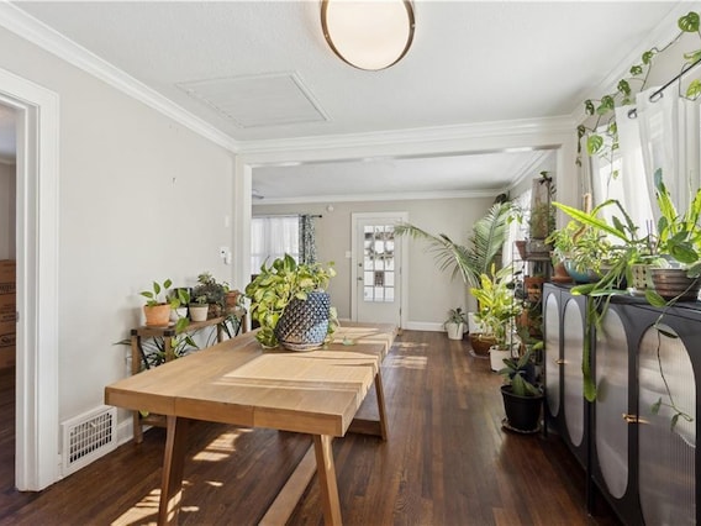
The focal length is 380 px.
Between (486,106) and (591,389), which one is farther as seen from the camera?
(486,106)

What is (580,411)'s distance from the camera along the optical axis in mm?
1887

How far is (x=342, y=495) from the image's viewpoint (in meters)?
1.83

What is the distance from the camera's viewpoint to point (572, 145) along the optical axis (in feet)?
9.75

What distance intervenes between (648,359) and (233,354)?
1.47m

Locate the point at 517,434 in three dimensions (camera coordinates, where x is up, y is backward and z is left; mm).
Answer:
(-1126, -2540, -1098)

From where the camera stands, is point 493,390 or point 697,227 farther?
point 493,390

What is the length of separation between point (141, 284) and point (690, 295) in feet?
9.18

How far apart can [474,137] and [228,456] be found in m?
2.90

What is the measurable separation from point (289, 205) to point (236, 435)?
478 centimetres

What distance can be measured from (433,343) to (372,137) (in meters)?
3.11

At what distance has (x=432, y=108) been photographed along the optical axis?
2.76m

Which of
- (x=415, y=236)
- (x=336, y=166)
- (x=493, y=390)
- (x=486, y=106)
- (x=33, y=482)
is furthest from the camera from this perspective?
(x=415, y=236)

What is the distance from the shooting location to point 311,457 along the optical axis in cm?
204

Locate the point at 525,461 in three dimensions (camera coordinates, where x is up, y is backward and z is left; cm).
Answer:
(-114, -221, -100)

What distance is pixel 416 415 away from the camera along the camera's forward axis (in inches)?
110

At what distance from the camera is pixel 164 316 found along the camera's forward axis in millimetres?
2396

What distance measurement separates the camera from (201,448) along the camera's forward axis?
2261 mm

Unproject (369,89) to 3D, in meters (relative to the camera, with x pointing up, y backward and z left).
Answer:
(1.13, -2.46, -0.12)

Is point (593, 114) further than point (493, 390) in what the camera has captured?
No

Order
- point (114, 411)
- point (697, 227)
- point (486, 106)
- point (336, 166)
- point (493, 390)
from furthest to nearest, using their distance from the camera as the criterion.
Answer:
1. point (336, 166)
2. point (493, 390)
3. point (486, 106)
4. point (114, 411)
5. point (697, 227)

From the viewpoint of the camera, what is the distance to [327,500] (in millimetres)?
1206

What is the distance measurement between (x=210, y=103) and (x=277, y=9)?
1199mm
